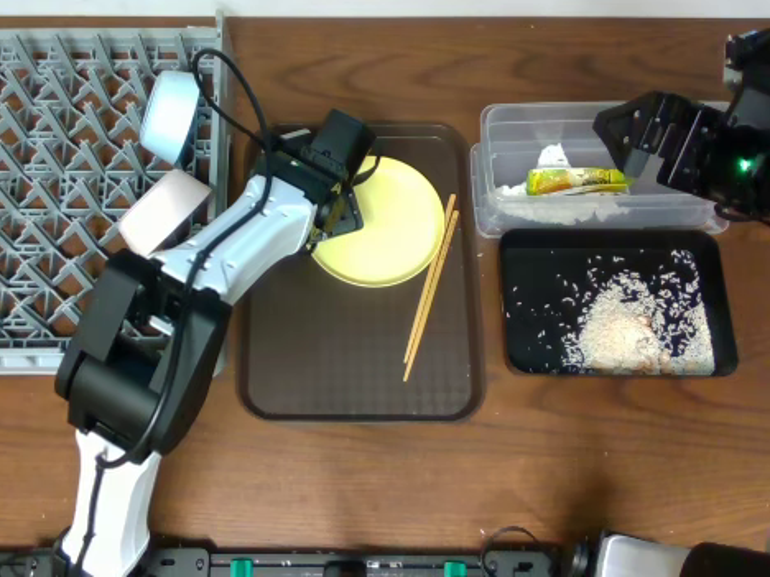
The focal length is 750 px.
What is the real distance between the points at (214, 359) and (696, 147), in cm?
40.1
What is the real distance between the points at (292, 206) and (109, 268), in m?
0.182
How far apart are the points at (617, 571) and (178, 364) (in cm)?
42.5
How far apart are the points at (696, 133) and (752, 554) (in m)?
0.311
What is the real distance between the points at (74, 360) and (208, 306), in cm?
10.3
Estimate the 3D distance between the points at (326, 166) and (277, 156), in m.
0.064
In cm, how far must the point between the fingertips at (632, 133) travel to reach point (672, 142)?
4.7
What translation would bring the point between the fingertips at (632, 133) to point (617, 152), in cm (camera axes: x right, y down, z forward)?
-4.3, 2.8, -6.9
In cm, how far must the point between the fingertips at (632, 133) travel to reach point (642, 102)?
9.1
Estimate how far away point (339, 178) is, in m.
0.725
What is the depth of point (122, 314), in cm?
50.8
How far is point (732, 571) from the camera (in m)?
0.430
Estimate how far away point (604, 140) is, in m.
0.634
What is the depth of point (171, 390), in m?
0.504
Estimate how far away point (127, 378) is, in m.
0.519
